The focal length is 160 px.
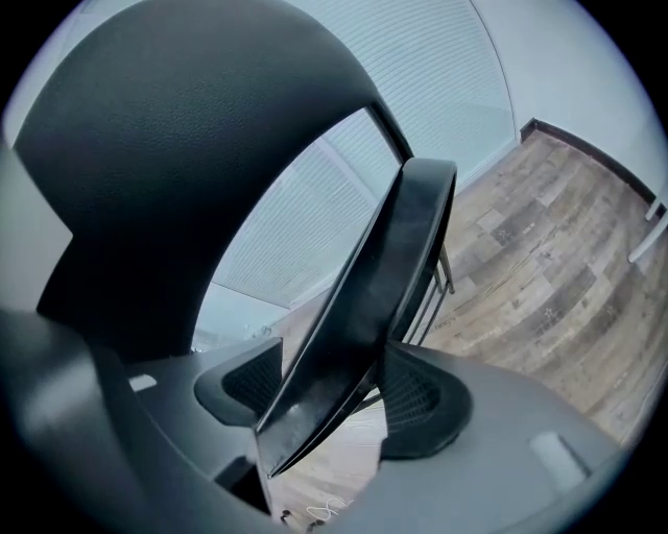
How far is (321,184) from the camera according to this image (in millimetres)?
676

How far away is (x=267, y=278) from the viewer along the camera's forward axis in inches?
43.61

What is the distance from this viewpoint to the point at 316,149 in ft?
1.827

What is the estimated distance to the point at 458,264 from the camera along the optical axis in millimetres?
654

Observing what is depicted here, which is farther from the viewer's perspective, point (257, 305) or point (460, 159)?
point (257, 305)

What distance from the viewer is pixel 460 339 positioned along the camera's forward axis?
0.524m

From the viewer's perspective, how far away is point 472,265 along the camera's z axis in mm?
604

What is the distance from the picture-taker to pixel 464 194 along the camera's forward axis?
739mm

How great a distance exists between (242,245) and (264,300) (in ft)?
2.067

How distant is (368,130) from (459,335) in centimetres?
93.5

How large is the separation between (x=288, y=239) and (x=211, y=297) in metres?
0.968

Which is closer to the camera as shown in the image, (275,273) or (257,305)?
(275,273)

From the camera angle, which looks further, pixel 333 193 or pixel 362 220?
pixel 362 220

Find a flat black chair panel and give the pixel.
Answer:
[366,314]

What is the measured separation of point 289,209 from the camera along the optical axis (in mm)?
743

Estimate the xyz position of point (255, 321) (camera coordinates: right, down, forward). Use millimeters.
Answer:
(-845, 626, 1584)

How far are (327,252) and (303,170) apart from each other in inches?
20.65

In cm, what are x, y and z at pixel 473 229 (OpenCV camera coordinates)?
(73.9, -18.4, 65.1)
